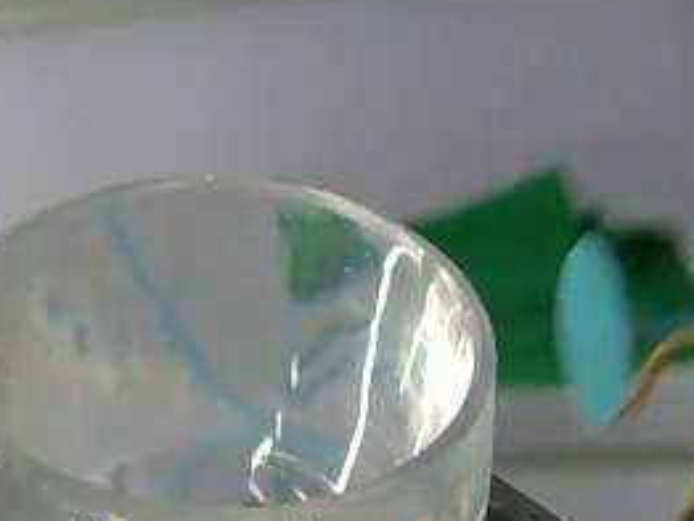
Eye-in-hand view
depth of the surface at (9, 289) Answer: 11.5 centimetres.
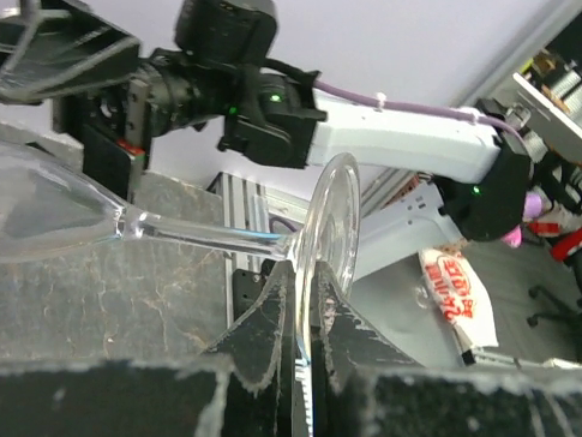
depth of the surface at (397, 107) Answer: 43.3 centimetres.
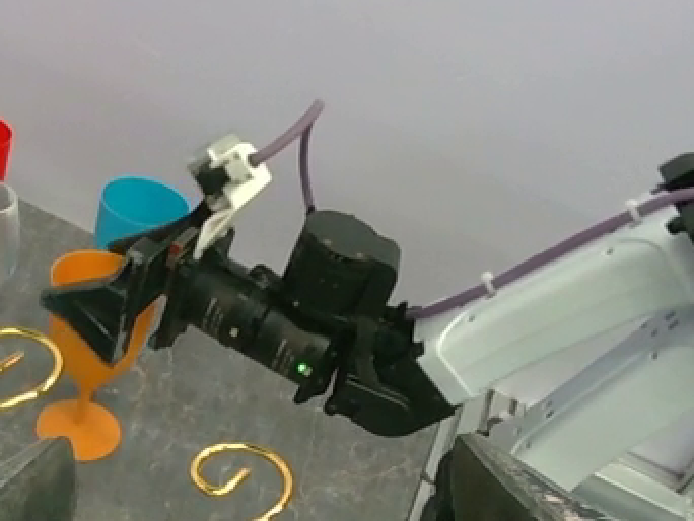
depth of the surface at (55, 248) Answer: 89.1 centimetres.
